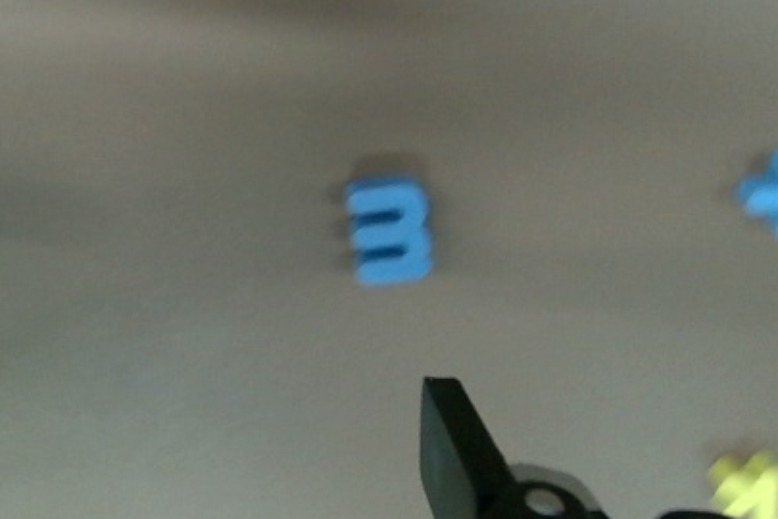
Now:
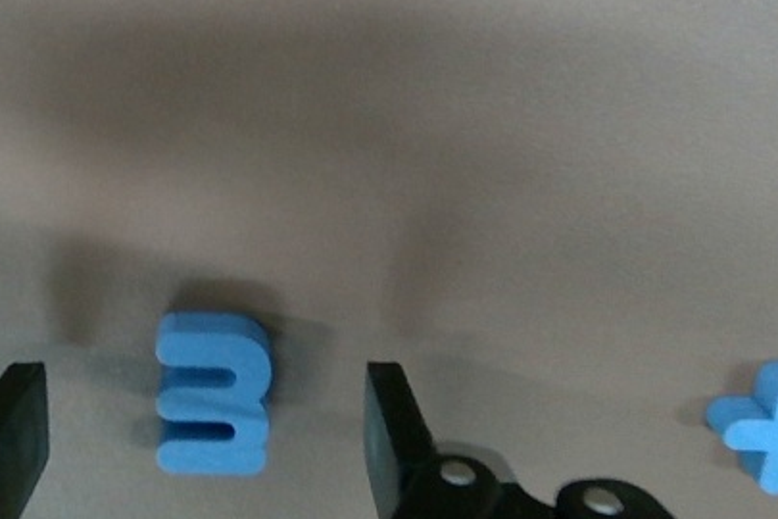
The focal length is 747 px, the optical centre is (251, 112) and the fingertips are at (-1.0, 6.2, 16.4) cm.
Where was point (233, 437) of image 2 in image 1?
[406, 254]
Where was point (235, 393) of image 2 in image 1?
[404, 224]
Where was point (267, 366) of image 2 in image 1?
[425, 200]
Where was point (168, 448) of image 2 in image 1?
[362, 269]
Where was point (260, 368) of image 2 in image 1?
[420, 203]
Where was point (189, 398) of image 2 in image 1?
[374, 234]
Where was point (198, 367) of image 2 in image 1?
[378, 211]
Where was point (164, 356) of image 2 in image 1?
[353, 207]
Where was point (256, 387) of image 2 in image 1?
[418, 216]
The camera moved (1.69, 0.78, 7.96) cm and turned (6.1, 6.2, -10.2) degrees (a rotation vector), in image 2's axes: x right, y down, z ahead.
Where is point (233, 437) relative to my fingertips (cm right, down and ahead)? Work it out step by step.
Match in image 1: (406, 254)
Lens distortion: small
With the camera's turn undone = (406, 254) rotated by (-6.1, -6.2, 10.2) degrees = (292, 354)
Shift in y = 354 - 437 = -83 px
Pixels from centre = 354 - 112 = 242 px
Depth = (focal length * move down - pixels from centre * move ahead) / shift = (747 * 0.78 - 242 * 7.96) / (-83) = (582.66 - 1926.32) / (-83) = -1343.66 / (-83) = 16.2 cm
Right of the camera = (x - centre x) * depth / focal length = (233 - 251) * 16.2 / 747 = -0.4 cm
Down from the camera = (y - centre y) * depth / focal length = (437 - 112) * 16.2 / 747 = 7.0 cm
From the fingertips = (right, down, depth) - fingertips = (-0.4, 7.0, 16.2) - (-1.0, 6.2, 16.4) = (0.6, 0.8, -0.2) cm
Between the fingers? yes
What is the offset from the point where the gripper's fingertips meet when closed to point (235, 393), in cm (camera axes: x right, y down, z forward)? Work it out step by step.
Match in image 1: (404, 224)
Lens distortion: small
With the camera's turn undone = (404, 224) rotated by (-6.1, -6.2, 10.2) degrees = (295, 323)
Shift in y = 323 - 393 = -70 px
Pixels from centre = 323 - 112 = 211 px
Depth = (focal length * move down - pixels from centre * move ahead) / shift = (747 * 0.78 - 211 * 7.96) / (-70) = (582.66 - 1679.56) / (-70) = -1096.9 / (-70) = 15.7 cm
Right of the camera = (x - centre x) * depth / focal length = (235 - 251) * 15.7 / 747 = -0.3 cm
Down from the camera = (y - centre y) * depth / focal length = (393 - 112) * 15.7 / 747 = 5.9 cm
From the fingertips = (right, down, depth) - fingertips = (-0.3, 5.9, 15.7) - (-1.0, 6.2, 16.4) = (0.7, -0.3, -0.7) cm
Between the fingers? yes
